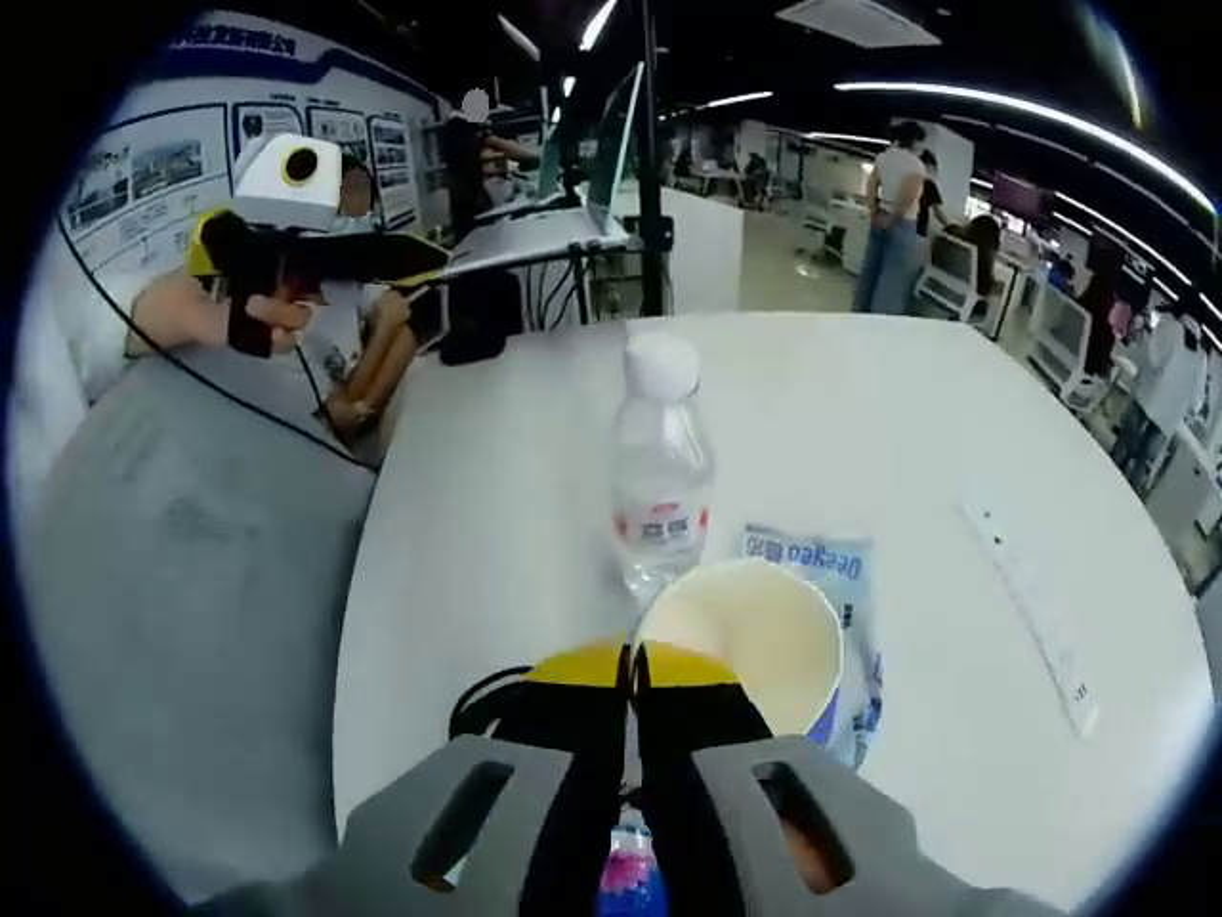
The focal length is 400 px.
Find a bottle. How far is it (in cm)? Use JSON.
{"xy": [659, 440], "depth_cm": 18.4}
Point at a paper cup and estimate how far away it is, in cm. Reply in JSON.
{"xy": [745, 612], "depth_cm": 11.7}
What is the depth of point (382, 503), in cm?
33.9
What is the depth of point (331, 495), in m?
0.304
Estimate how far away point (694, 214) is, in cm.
169.3
